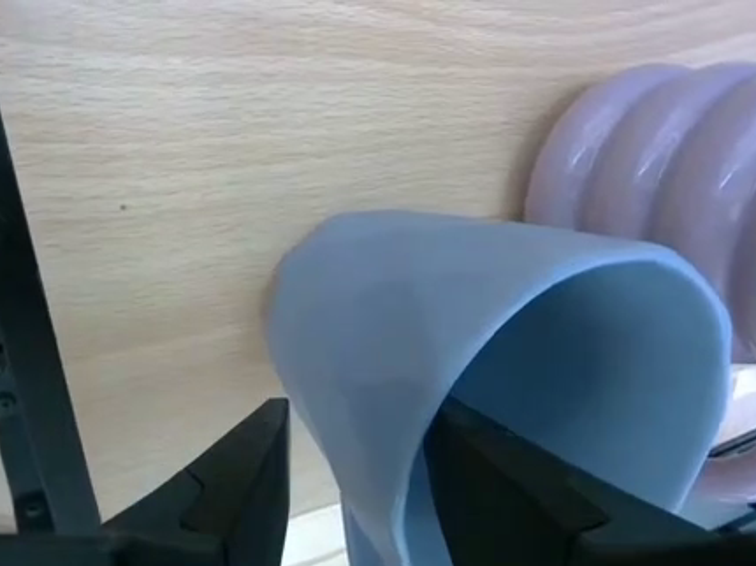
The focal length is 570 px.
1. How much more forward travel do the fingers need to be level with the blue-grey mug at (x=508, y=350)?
5.5cm
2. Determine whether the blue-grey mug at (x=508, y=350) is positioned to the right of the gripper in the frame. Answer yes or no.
yes
